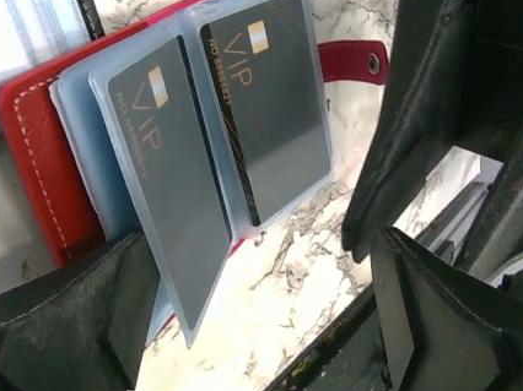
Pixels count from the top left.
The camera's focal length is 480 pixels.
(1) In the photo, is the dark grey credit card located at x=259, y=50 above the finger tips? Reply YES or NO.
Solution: YES.
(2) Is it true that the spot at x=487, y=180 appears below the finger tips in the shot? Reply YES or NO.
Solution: NO.
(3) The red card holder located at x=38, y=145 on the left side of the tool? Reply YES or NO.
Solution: YES.
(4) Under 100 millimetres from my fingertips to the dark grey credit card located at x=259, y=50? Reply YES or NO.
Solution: YES.
